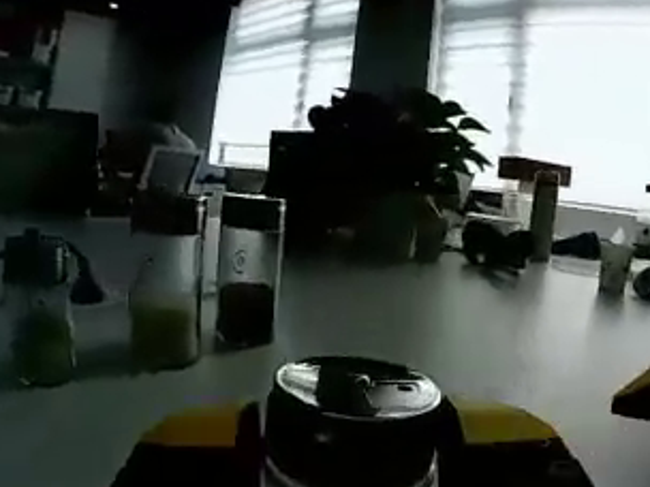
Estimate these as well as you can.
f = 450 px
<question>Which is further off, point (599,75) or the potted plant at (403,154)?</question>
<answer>point (599,75)</answer>
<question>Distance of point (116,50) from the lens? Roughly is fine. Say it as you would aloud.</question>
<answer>fifteen feet</answer>
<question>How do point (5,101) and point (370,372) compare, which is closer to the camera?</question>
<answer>point (370,372)</answer>
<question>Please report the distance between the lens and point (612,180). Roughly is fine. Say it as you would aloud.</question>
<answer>six feet</answer>
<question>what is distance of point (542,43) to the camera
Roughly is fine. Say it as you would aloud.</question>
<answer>seven feet</answer>
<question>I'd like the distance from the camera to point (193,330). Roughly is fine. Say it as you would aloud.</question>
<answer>one foot</answer>
